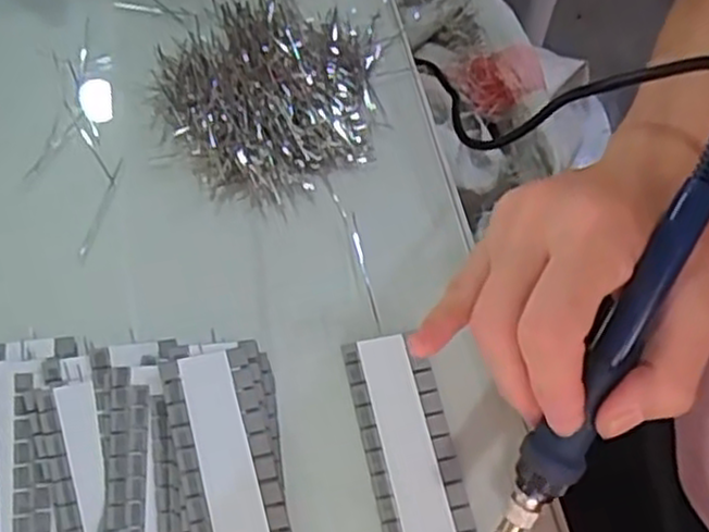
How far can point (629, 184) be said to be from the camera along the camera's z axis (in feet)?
0.940

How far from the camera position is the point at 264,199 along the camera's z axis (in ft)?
1.387

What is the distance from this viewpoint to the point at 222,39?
47.4 centimetres

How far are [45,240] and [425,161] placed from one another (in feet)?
0.661

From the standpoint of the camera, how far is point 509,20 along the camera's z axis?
100.7 cm

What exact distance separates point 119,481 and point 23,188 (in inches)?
6.90

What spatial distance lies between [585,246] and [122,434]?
0.206 m

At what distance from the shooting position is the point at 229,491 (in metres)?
0.331

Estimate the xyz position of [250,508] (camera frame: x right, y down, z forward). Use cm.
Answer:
(-4.3, 10.0, 32.9)

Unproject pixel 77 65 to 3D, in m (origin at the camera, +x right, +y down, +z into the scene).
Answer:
(-0.155, -0.111, 0.461)

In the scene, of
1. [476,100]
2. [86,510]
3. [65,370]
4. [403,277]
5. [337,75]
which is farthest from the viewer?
[476,100]

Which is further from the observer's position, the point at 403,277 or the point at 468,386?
the point at 403,277

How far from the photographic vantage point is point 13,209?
418 mm

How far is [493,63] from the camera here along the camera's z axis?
0.975 m

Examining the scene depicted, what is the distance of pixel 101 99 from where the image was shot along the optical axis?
0.445m

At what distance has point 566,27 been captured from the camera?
1.720 m

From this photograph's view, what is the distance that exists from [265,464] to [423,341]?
10.0cm

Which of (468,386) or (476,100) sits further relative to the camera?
(476,100)

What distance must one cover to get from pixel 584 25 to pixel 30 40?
4.845ft

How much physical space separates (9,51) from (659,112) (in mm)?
350

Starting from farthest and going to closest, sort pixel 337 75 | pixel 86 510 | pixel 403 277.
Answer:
1. pixel 337 75
2. pixel 403 277
3. pixel 86 510

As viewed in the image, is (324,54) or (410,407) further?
(324,54)

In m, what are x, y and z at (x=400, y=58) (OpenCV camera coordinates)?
(0.026, -0.120, 0.481)
